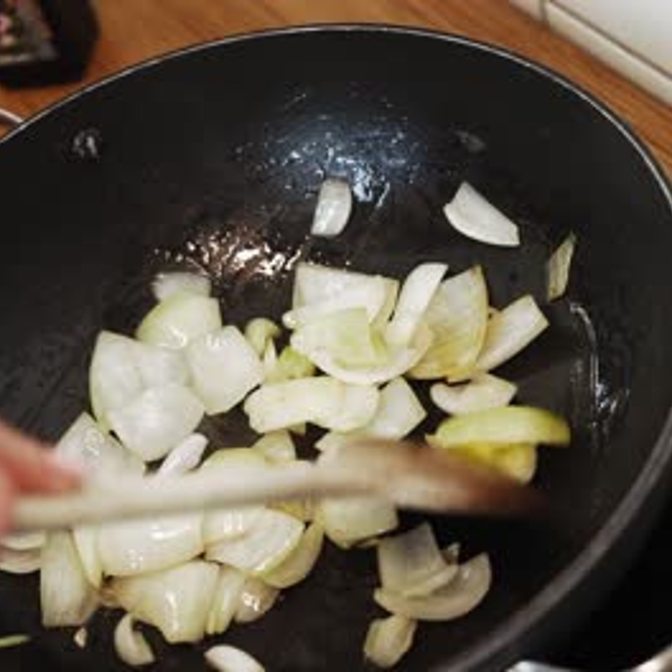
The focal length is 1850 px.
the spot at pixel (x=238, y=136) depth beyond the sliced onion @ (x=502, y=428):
15 cm.
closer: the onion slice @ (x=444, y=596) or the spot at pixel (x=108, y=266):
The onion slice @ (x=444, y=596).
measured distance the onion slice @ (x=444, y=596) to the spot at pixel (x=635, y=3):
32 cm.
